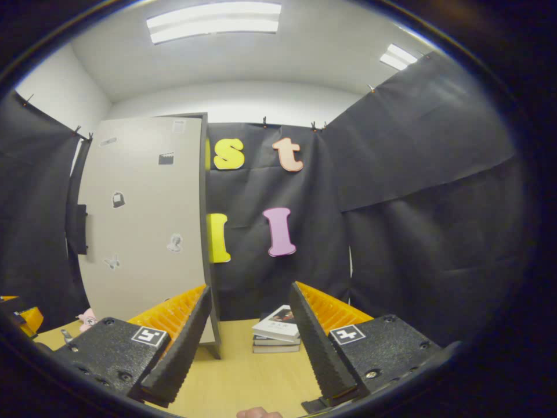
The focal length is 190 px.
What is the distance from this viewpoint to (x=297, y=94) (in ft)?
4.512

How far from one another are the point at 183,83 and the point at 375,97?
1764mm

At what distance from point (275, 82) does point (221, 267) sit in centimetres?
187.0

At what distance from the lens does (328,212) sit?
42.06 inches

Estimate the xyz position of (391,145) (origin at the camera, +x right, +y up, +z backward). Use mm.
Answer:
(557, 339, -729)

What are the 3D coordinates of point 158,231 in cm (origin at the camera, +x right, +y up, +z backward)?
(-26.7, -5.7, -35.1)

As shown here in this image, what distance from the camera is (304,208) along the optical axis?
41.94 inches

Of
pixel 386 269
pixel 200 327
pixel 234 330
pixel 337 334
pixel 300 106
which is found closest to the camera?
pixel 337 334

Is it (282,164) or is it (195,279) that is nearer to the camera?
(195,279)

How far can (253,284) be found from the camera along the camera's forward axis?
92.1 cm

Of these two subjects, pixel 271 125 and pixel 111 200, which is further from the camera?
pixel 271 125

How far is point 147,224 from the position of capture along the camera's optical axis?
34.5cm

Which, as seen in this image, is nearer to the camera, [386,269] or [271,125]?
[386,269]

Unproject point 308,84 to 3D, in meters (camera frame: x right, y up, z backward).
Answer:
(0.383, 1.461, -1.529)

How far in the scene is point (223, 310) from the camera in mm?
849

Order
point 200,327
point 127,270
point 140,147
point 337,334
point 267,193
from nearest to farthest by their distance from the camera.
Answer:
1. point 337,334
2. point 200,327
3. point 127,270
4. point 140,147
5. point 267,193

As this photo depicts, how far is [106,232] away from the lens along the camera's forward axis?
1.011ft

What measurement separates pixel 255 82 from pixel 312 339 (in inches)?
76.87

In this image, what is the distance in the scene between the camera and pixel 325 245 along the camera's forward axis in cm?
103.1

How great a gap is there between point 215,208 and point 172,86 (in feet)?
5.441

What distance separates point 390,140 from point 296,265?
0.887 metres

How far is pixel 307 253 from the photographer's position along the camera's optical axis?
3.333 ft

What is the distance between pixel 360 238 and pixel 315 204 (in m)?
0.340
